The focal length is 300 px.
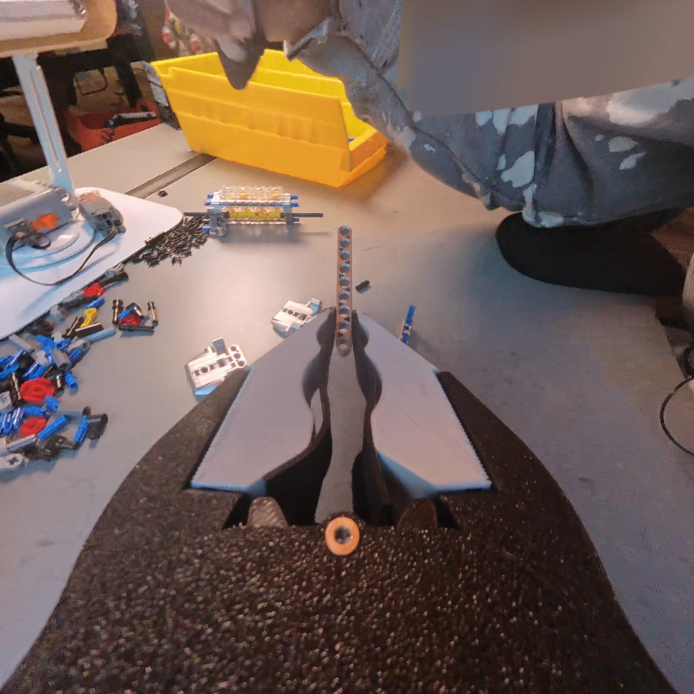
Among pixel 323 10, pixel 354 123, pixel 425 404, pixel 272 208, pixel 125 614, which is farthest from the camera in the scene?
pixel 354 123

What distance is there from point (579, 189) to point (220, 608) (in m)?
0.404

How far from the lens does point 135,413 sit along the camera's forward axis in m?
0.199

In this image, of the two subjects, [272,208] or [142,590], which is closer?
[142,590]

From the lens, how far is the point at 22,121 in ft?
6.341

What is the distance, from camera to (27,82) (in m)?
0.256

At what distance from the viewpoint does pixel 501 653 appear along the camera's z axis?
1.58 inches

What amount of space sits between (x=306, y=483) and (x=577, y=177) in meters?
0.374

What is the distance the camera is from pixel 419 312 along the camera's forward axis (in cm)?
27.4

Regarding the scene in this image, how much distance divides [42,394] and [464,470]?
261 millimetres

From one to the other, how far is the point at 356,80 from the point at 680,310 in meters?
0.374

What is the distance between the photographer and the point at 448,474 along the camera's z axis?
0.218ft

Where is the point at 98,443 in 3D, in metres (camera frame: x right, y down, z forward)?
(-0.153, 0.059, 0.186)

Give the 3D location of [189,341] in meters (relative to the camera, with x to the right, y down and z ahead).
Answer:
(-0.125, -0.005, 0.240)

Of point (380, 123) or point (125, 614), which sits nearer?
point (125, 614)

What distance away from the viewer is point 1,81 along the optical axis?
55.15 inches

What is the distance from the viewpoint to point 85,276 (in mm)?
273

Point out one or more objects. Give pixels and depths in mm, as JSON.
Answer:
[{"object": "white plate", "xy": [25, 282], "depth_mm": 263}, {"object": "grey perforated beam", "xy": [345, 282], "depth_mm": 150}, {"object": "grey table", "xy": [474, 336], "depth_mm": 259}, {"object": "yellow bin", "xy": [269, 131], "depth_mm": 397}, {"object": "grey battery box", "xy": [25, 220], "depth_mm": 274}]
